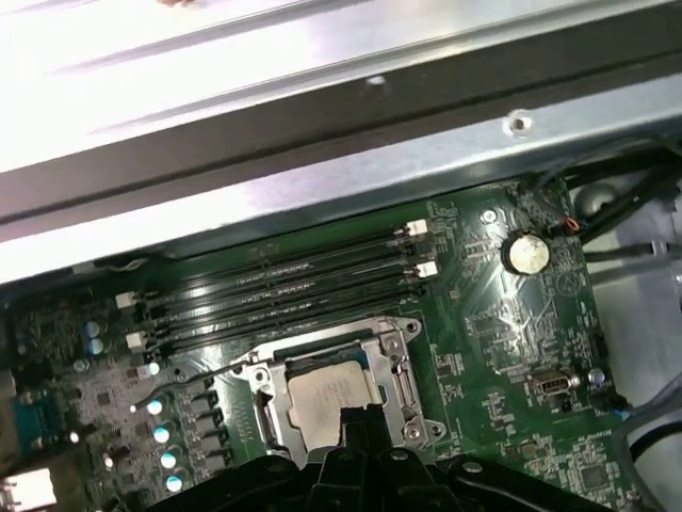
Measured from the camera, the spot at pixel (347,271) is 22 centimetres away.
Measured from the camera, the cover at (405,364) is 21 centimetres away.
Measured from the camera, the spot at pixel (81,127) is 25 centimetres away.
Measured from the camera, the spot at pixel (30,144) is 25 centimetres away.
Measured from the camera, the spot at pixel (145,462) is 22 centimetres away.
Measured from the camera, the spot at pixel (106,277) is 22 centimetres away.
